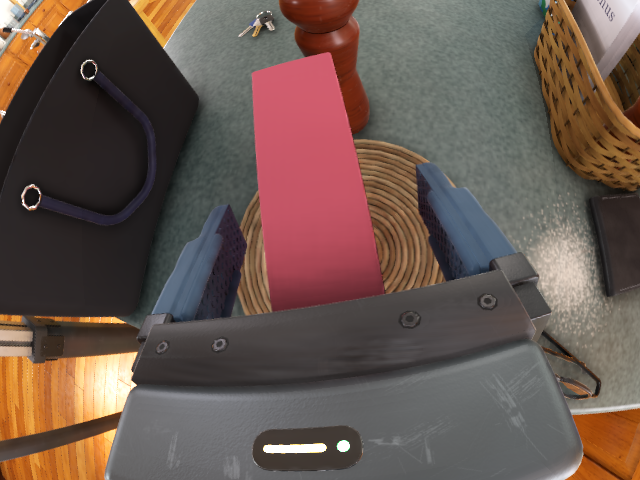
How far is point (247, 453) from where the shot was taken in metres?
0.043

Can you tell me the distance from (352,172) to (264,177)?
0.113 feet

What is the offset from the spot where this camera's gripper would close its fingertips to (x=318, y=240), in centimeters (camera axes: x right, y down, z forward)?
(-0.3, 1.7, -4.6)

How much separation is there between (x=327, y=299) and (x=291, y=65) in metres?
0.108

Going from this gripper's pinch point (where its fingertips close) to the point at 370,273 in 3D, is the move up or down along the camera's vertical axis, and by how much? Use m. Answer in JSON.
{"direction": "down", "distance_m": 0.028}

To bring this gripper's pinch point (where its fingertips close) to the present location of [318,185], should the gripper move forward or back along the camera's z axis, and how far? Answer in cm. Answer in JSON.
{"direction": "back", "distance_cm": 4.2}

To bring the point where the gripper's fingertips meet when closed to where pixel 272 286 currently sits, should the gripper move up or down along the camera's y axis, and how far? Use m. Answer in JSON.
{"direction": "down", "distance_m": 0.033}

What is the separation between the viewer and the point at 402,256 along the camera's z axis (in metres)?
0.273

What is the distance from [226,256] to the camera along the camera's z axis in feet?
0.448

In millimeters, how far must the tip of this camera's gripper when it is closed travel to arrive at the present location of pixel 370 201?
145

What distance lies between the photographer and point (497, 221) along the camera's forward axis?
0.266 m

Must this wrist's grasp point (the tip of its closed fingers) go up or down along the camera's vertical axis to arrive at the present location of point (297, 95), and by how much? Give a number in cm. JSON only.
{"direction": "up", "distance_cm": 4.7}

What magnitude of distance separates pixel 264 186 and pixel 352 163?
3.5 cm

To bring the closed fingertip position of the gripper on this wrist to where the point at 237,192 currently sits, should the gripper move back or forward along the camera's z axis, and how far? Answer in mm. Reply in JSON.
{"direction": "forward", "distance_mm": 172}

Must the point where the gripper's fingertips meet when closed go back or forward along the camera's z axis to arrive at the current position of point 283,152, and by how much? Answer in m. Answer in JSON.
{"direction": "back", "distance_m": 0.035}

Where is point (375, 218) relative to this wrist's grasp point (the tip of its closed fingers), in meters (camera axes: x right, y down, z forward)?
(0.050, -0.004, 0.133)

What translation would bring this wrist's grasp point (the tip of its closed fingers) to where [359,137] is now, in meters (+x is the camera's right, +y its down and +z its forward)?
(0.040, -0.094, 0.160)

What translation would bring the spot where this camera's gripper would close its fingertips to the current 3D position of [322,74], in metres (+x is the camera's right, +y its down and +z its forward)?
(-0.002, -0.058, -0.029)

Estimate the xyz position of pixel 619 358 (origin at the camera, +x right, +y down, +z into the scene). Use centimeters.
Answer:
(33.6, 13.3, 20.1)

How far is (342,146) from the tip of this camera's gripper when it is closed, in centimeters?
4.4
